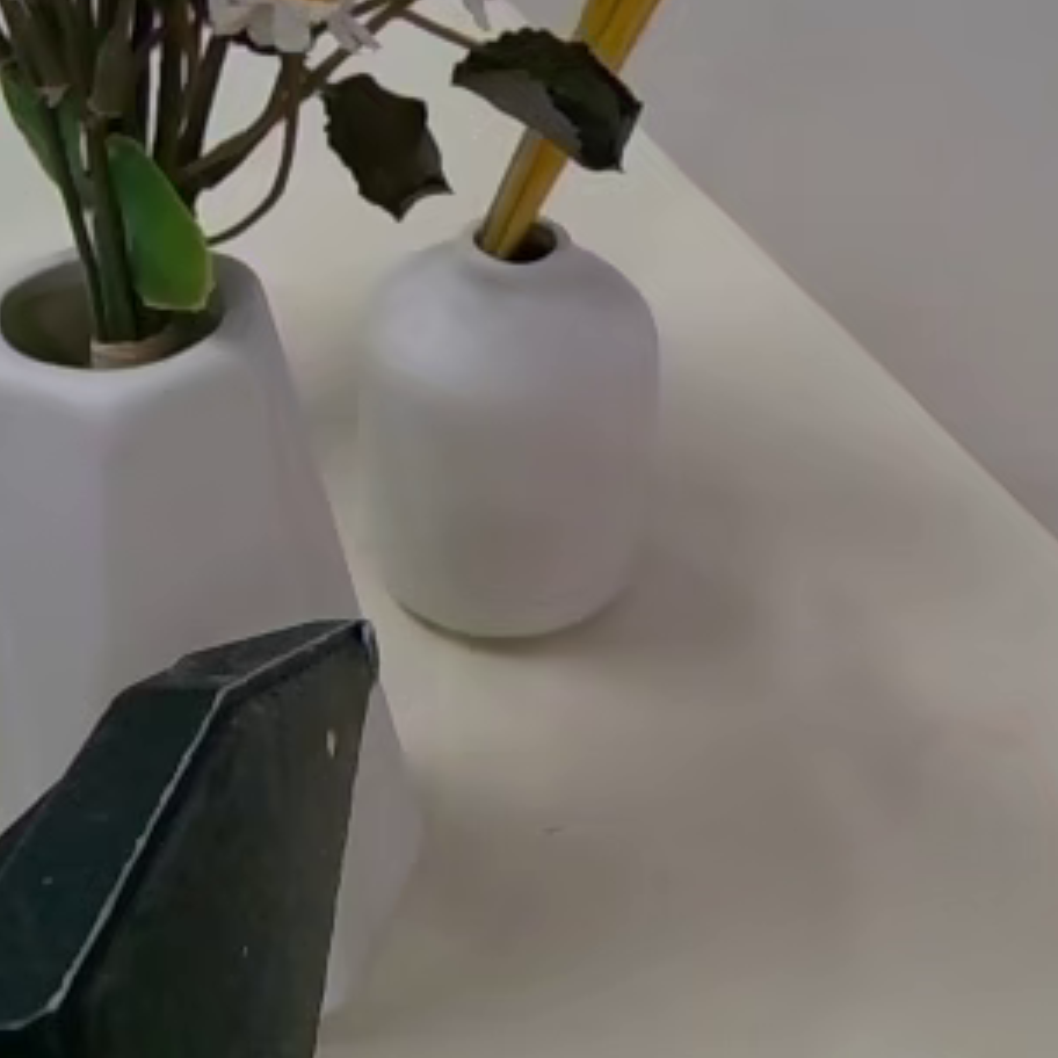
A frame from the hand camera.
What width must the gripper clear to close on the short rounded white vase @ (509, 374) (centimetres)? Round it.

7

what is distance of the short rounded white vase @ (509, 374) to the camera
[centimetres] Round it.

30

